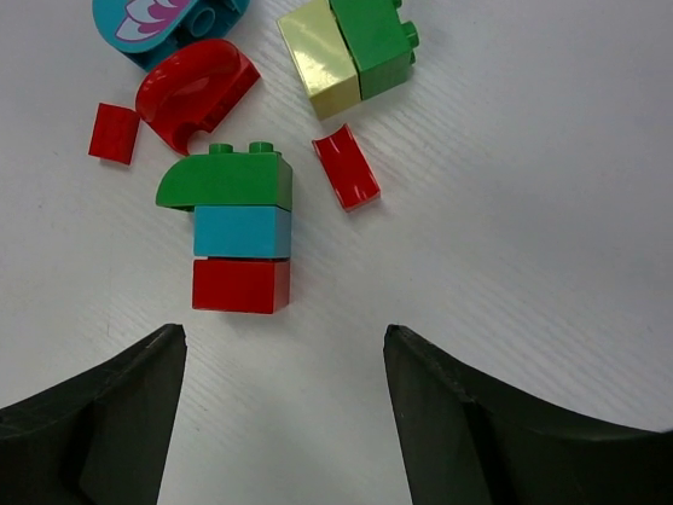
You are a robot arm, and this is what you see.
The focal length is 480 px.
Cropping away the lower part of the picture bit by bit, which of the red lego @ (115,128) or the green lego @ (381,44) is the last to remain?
The green lego

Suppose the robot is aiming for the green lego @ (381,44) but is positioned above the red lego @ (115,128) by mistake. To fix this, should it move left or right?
Right

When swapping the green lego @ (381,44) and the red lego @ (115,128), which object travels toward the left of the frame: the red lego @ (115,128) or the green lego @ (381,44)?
The green lego

